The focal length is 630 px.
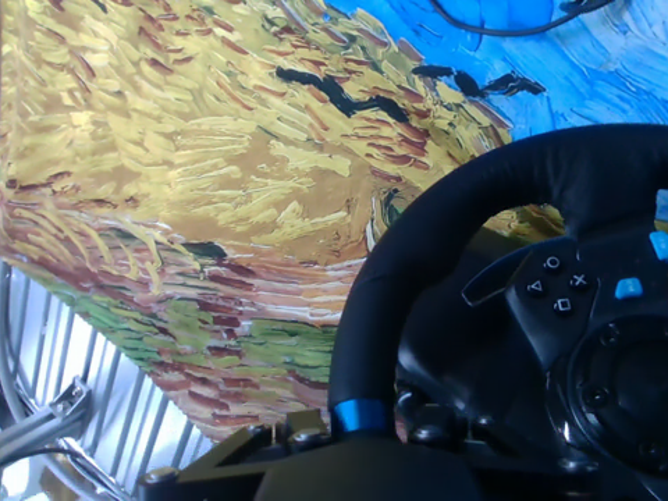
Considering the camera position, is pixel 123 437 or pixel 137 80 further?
pixel 123 437

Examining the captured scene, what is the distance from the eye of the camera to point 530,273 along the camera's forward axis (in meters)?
0.287

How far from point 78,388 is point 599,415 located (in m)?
0.671

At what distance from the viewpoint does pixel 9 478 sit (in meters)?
0.961

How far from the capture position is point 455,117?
41.9 centimetres

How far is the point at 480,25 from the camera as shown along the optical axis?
15.67 inches

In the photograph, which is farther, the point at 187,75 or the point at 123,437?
the point at 123,437

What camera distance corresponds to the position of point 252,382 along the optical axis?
2.029 ft

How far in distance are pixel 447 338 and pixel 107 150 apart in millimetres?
449

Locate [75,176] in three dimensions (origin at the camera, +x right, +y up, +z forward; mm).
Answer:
(-265, 77, 672)

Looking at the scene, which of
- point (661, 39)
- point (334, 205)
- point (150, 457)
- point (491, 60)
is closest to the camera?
point (661, 39)

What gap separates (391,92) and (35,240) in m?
0.485

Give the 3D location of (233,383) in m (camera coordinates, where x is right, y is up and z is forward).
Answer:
(-0.099, -0.131, 0.634)

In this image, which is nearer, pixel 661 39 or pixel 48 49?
pixel 661 39

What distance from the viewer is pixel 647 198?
279 millimetres

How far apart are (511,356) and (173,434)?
19.81 inches

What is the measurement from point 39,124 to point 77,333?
238 millimetres

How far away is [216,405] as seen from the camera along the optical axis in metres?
0.651

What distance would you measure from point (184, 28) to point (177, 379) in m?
0.352

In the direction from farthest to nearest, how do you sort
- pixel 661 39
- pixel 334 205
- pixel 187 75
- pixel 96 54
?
pixel 96 54 → pixel 187 75 → pixel 334 205 → pixel 661 39

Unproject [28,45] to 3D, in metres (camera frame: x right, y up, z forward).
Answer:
(-0.301, 0.203, 0.647)

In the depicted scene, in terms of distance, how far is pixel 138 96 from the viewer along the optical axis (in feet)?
1.944

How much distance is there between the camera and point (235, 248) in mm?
581
